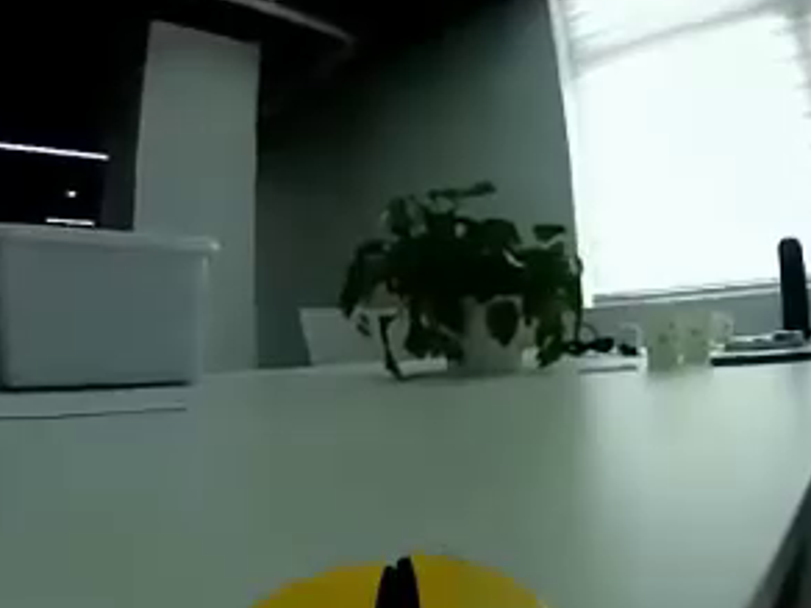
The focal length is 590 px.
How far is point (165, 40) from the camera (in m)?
3.045
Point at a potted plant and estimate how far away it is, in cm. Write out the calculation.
Pixel: (470, 287)
Opposite edges: (344, 285), (580, 272)
Apparent size = √((580 - 344)² + (285 - 272)²) = 236 px
True size ≈ 39.3 cm
Depth = focal length · true size / apparent size = 590 · 39.3 / 236 = 98.2 cm
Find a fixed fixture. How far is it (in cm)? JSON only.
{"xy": [20, 148], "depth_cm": 428.8}
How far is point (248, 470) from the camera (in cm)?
32.5
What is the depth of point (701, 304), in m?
2.099
